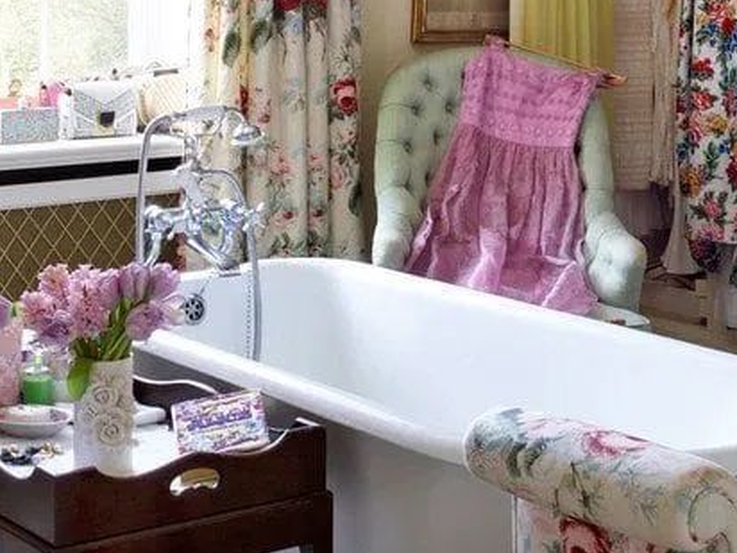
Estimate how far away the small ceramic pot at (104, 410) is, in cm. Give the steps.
Endpoints: (108, 361), (104, 475)
Real span: about 17.7 cm
Span in the image = sqrt((108 - 104)^2 + (475 - 361)^2) = 114 px
Focal length: about 1770 px
Distance = focal length * real span / span in the image = 1770 * 17.7 / 114 = 274.8 cm
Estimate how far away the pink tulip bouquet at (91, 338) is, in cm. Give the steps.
Endpoints: (22, 308), (178, 308)
Real span: about 24.6 cm
Span in the image = 178 - 22 = 156 px
Distance = focal length * real span / span in the image = 1770 * 24.6 / 156 = 279.1 cm
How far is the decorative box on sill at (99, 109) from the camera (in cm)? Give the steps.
Endpoints: (60, 108), (138, 108)
Real span: about 20.5 cm
Span in the image = 138 - 60 = 78 px
Distance = focal length * real span / span in the image = 1770 * 20.5 / 78 = 465.2 cm
